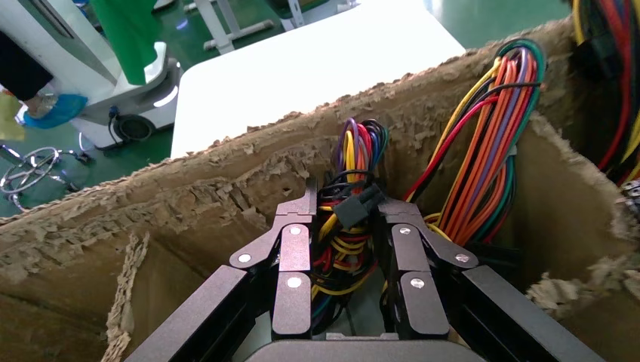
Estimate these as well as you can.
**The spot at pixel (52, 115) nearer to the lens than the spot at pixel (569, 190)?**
no

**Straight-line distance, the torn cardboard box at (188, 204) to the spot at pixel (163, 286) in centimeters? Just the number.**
4.5

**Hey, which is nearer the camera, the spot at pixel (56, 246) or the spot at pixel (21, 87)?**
spot at pixel (56, 246)

